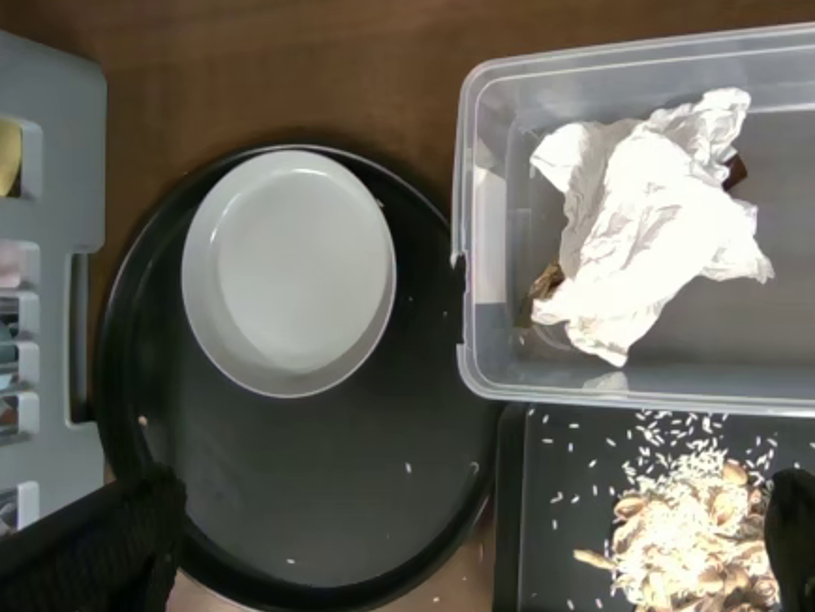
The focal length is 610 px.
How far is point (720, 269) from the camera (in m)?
0.369
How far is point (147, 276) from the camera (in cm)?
52.2
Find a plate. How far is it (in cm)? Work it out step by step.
Pixel: (286, 260)
Endpoints: (289, 151), (289, 397)
Apparent size = 397 - 151 = 246 px
Physical size ≈ 18.9 cm
Distance = focal length * physical size / apparent size = 610 * 18.9 / 246 = 46.9 cm
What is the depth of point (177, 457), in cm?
50.8
